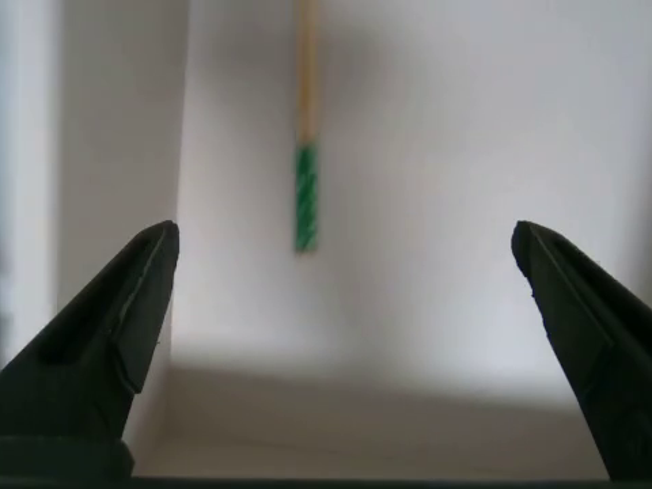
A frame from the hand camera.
How far does the point at (x=635, y=33) lie from the point of view of this shot? [m] Roughly is fine. Answer in a sentence.
=> The camera is separated from the point at (x=635, y=33) by 0.26 m.
Taking 0.1 m as the threshold, is the point at (x=253, y=150) beyond it from the camera?
=> yep
At what distance from the camera does the point at (x=522, y=160) appear? [m] Roughly is fine. Answer in a sentence.
=> The point at (x=522, y=160) lies at roughly 0.29 m from the camera.
what is distance of the point at (x=412, y=169) to the camera
[m] Roughly is fine. Answer in a sentence.
=> The z-distance from the camera to the point at (x=412, y=169) is 0.30 m.
Let me know the depth of the point at (x=181, y=394). [m] Roughly is fine. Answer in a sentence.
=> Relative to the camera, the point at (x=181, y=394) sits at a depth of 0.32 m.
In three-dimensional space, how far apart are the point at (x=645, y=212) and the point at (x=522, y=160)? [m] Roughly is fine. Answer in a sentence.
=> The real-world distance between the point at (x=645, y=212) and the point at (x=522, y=160) is approximately 0.09 m.
Tell me the distance from the viewpoint to the point at (x=291, y=425). [m] Roughly is fine. Answer in a sentence.
=> In camera coordinates, the point at (x=291, y=425) has a depth of 0.33 m.
Find the distance between the point at (x=645, y=212) and the camera. [m] Roughly is fine. Answer in a sentence.
=> Relative to the camera, the point at (x=645, y=212) sits at a depth of 0.29 m.
